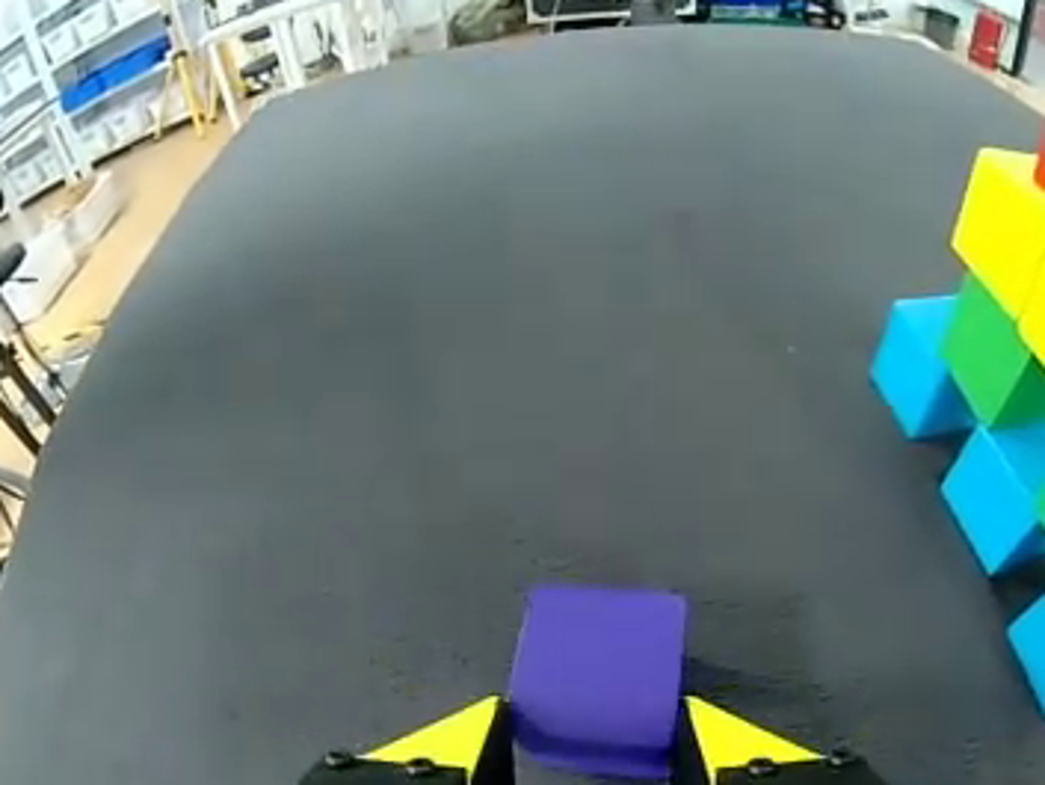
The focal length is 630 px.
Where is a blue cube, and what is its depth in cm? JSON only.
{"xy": [913, 383], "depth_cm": 16.5}
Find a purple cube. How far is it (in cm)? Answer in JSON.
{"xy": [599, 650], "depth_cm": 10.2}
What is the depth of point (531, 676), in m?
0.100
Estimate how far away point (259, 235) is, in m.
0.267
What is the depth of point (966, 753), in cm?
11.7
